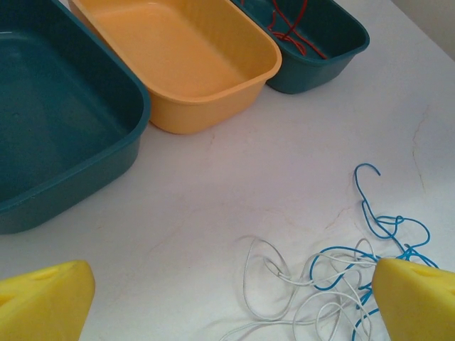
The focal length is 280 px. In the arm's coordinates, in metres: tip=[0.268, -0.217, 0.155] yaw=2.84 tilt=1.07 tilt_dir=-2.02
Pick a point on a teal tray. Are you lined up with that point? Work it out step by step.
Teal tray: at (57, 128)
Spot straight below the gripper: (182, 320)
Error right in the image ≈ -0.132 m
Error up in the image ≈ 0.154 m
Image right, in the arm's axes = (cos(yaw), sin(yaw)) = (cos(2.84), sin(2.84)) = (-0.955, 0.297)
Image up, in the arm's axes = (-sin(yaw), cos(yaw)) = (-0.297, -0.955)
Move = error right × image right + error up × image up = -0.132 × (-0.955, 0.297) + 0.154 × (-0.297, -0.955) = (0.080, -0.186) m
New position = tip + move = (0.268, -0.217) + (0.080, -0.186) = (0.348, -0.403) m
Length of the move = √(0.080² + (-0.186)²) = 0.202 m
Lined up (within 0.02 m)? 0.202 ≥ 0.02, so no
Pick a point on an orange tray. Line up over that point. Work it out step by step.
Orange tray: at (178, 64)
Spot straight below the gripper: (182, 320)
Error right in the image ≈ -0.032 m
Error up in the image ≈ 0.277 m
Image right, in the arm's axes = (cos(yaw), sin(yaw)) = (cos(2.84), sin(2.84)) = (-0.955, 0.297)
Image up, in the arm's axes = (-sin(yaw), cos(yaw)) = (-0.297, -0.955)
Move = error right × image right + error up × image up = -0.032 × (-0.955, 0.297) + 0.277 × (-0.297, -0.955) = (-0.052, -0.274) m
New position = tip + move = (0.268, -0.217) + (-0.052, -0.274) = (0.216, -0.491) m
Length of the move = √((-0.052)² + (-0.274)²) = 0.279 m
Lined up before the move (within 0.02 m)? 0.279 ≥ 0.02, so no
